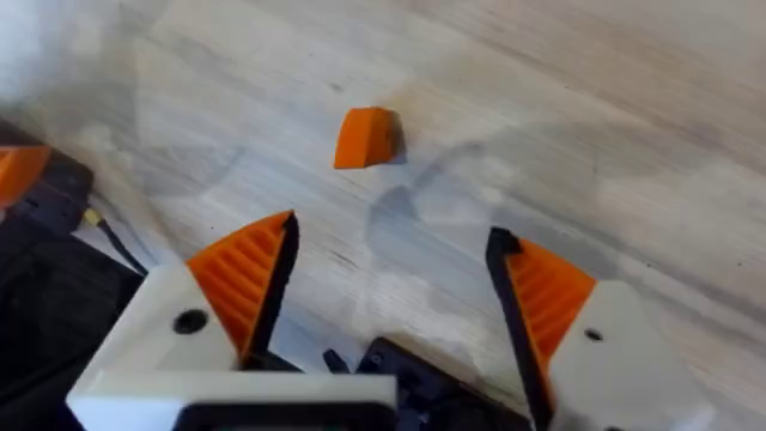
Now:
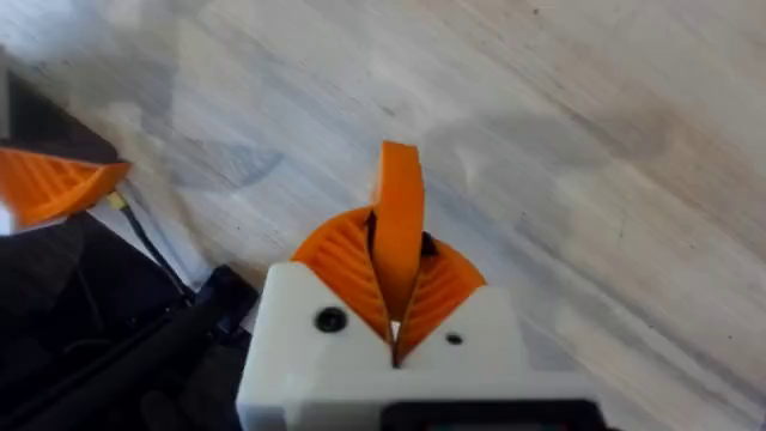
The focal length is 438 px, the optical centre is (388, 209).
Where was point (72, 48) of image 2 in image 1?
[44, 83]
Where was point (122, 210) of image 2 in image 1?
[99, 225]
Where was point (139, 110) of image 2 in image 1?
[108, 129]
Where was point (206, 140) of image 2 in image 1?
[171, 148]
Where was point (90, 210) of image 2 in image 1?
[75, 233]
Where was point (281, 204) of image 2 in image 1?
[249, 198]
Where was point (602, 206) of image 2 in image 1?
[568, 143]
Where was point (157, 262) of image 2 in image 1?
[142, 277]
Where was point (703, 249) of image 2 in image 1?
[687, 171]
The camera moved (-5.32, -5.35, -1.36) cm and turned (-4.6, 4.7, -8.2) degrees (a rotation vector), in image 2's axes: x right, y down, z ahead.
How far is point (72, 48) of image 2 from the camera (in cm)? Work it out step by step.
In image 1: (44, 83)
Lens distortion: small
Without the rotation = (44, 83) rotated by (4.6, -4.7, 8.2) degrees = (-4, -23)
Disparity in x = -4 − 72 = -76 px
Pixels from centre = -4 − 388 = -392 px
Depth = (focal length × move right − pixels from centre × move ahead) / disparity = (438 × (-5.32) − (-392) × (-1.36)) / (-76) = (-2330.16 − 533.12) / (-76) = -2863.28 / (-76) = 37.7 cm
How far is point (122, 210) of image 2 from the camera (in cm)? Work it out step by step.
In image 1: (99, 225)
Lens distortion: small
Without the rotation = (99, 225) rotated by (4.6, -4.7, 8.2) degrees = (46, 143)
Disparity in x = 46 − 122 = -76 px
Pixels from centre = 46 − 388 = -342 px
Depth = (focal length × move right − pixels from centre × move ahead) / disparity = (438 × (-5.32) − (-342) × (-1.36)) / (-76) = (-2330.16 − 465.12) / (-76) = -2795.28 / (-76) = 36.8 cm
